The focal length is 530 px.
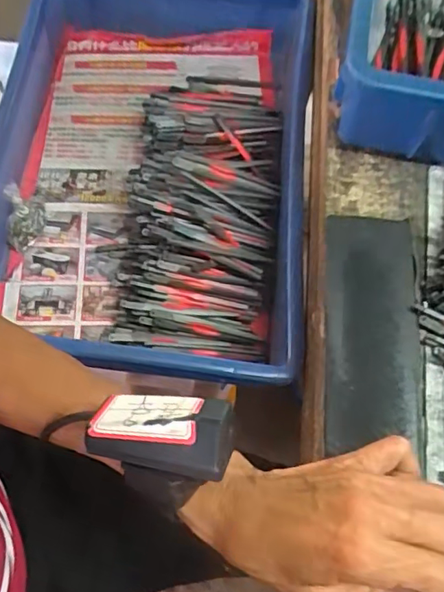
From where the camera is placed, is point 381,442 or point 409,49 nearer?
point 381,442

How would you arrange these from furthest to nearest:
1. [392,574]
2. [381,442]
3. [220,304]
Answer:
[220,304] → [381,442] → [392,574]

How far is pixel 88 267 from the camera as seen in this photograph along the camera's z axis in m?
0.487

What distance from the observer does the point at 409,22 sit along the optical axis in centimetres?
43.0

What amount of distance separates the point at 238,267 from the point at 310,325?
92 millimetres

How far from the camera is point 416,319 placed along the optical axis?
1.214 feet

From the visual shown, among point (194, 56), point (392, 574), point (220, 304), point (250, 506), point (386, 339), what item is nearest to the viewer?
point (392, 574)

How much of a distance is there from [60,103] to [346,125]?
0.307 m

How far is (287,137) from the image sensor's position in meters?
0.547

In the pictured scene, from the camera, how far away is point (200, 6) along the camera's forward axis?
1.885ft

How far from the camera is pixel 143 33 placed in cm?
59.4

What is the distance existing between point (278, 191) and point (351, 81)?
14.9cm

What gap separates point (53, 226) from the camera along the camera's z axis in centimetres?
49.9

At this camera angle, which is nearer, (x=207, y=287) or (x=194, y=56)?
(x=207, y=287)

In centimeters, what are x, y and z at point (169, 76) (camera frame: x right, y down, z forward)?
(-6.0, -23.6, 59.3)

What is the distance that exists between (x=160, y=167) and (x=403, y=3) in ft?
0.722

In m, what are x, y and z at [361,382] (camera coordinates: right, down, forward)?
(0.087, 0.056, 0.347)

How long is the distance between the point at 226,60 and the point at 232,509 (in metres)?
0.503

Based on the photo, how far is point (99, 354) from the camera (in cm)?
38.7

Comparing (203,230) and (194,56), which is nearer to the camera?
(203,230)

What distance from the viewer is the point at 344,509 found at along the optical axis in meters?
0.237

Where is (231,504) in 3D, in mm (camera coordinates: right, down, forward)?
(4, 103, 257)

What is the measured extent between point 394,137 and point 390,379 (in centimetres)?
17.9
